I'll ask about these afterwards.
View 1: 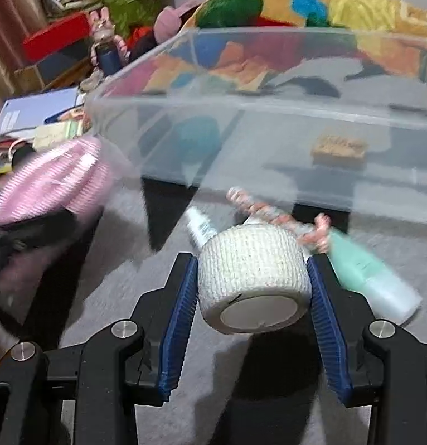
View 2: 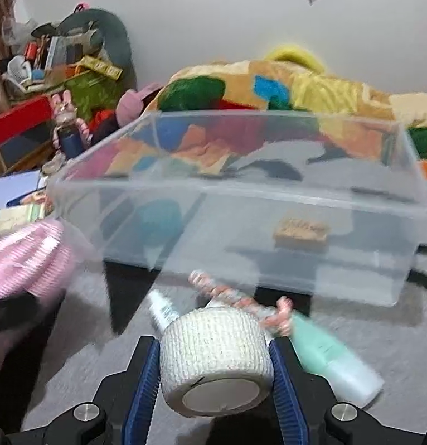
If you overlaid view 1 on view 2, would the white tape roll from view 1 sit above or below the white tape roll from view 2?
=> above
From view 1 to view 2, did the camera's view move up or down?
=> up
